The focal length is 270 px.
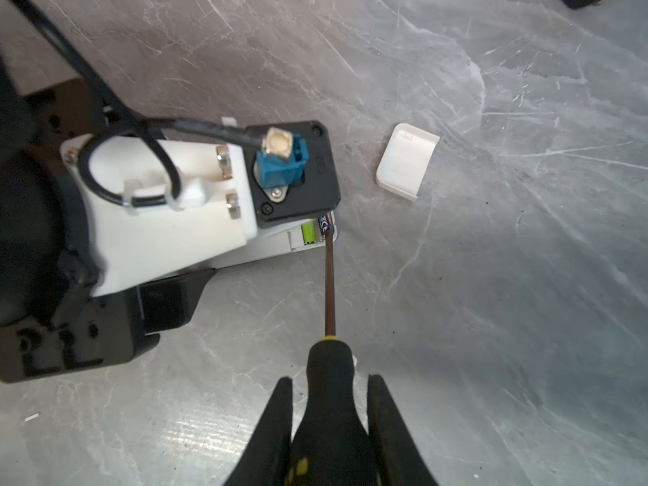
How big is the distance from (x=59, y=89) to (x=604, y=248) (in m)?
0.343

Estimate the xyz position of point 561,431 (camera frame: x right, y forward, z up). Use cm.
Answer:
(16.2, 18.5, -12.0)

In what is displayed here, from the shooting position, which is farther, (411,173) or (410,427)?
(411,173)

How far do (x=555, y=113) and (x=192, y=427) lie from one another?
37.3cm

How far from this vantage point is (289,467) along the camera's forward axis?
0.204 ft

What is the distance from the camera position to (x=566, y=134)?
0.231 m

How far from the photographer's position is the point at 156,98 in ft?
0.792

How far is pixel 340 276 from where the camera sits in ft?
0.682

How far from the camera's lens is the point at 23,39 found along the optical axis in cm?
25.6

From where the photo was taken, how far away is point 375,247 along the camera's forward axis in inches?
8.35

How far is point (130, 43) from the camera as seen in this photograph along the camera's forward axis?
25.4cm

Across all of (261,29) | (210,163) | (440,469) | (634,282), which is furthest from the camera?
(261,29)

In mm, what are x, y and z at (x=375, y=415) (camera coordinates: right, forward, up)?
(13, 70, -41)

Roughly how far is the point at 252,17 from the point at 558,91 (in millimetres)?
293

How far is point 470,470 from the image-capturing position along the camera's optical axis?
0.181 metres

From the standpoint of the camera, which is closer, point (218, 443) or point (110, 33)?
point (218, 443)

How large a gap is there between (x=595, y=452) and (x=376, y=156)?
9.75 inches
